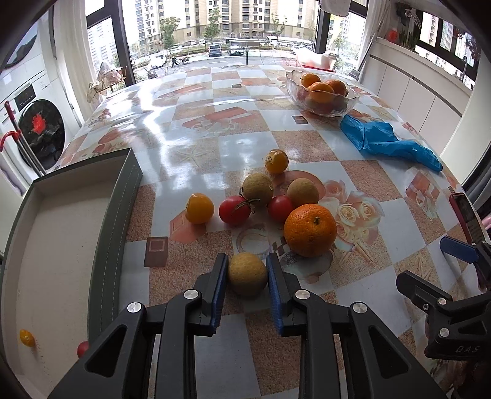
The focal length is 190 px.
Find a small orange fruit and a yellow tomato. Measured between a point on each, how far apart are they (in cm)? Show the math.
Small orange fruit: pixel (275, 160), depth ≈ 16.5 cm
Yellow tomato: pixel (199, 208), depth ≈ 13.5 cm
Gap in the image plane ≈ 7.5 cm
Depth gap = 16.5 - 13.5 = 3.0 cm
Straight-line distance = sqrt(gap in the image plane^2 + depth gap^2) = sqrt(7.5^2 + 3.0^2) = 8.1 cm
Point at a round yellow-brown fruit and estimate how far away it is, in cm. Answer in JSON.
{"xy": [247, 274], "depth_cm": 10.2}
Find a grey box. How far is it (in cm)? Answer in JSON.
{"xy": [113, 221], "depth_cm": 11.7}
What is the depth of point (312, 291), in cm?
11.8
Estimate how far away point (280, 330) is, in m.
0.067
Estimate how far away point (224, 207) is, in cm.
13.7
